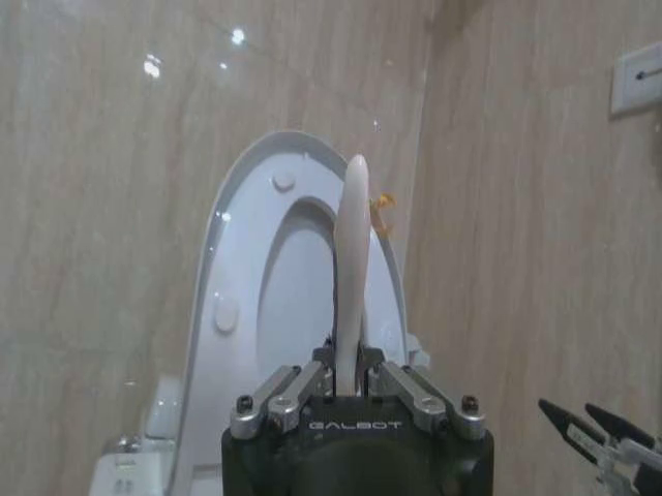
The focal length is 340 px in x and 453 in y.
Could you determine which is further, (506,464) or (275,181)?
(506,464)

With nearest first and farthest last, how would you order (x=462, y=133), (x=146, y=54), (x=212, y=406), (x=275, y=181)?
1. (x=212, y=406)
2. (x=275, y=181)
3. (x=146, y=54)
4. (x=462, y=133)

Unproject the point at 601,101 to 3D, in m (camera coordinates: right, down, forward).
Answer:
(0.560, -0.237, 0.687)

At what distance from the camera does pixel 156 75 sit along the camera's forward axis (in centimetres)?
73.9

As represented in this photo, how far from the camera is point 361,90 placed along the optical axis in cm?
101.5

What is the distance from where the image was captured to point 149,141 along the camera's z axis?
0.73 metres

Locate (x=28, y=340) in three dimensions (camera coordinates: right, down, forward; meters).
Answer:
(-0.551, 0.119, 0.609)

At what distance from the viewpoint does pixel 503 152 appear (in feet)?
2.86

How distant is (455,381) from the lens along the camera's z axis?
897mm

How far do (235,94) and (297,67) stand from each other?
0.612ft

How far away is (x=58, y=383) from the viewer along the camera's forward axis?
0.63 meters

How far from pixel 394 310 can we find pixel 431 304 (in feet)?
1.40

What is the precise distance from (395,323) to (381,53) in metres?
0.72

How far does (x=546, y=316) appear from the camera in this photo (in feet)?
2.36

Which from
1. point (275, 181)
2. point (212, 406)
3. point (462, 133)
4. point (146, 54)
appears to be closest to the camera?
point (212, 406)

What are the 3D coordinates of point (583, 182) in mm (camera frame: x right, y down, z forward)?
(528, -112, 694)

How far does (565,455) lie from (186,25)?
106.3cm

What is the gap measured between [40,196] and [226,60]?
1.438 ft

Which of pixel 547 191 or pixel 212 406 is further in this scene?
pixel 547 191

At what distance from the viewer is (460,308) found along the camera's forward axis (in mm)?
920

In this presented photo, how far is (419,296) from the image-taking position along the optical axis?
41.86 inches

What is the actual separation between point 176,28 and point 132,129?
0.671ft

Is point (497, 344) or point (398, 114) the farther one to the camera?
point (398, 114)
